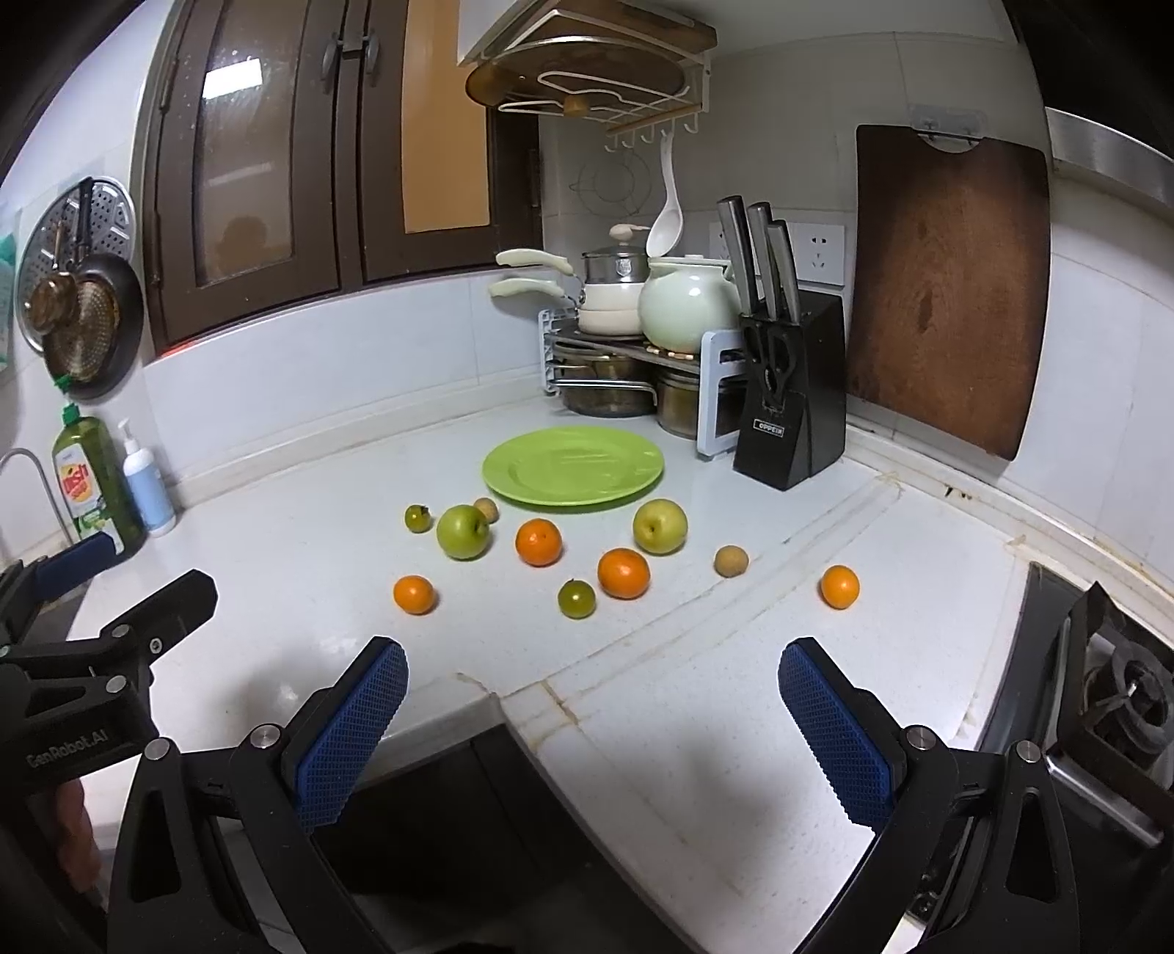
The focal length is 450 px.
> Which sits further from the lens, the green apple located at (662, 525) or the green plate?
The green plate is farther.
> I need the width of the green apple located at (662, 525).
Around 49 millimetres, I'd say.
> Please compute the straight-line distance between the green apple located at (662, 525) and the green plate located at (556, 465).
It comes to 223 millimetres.
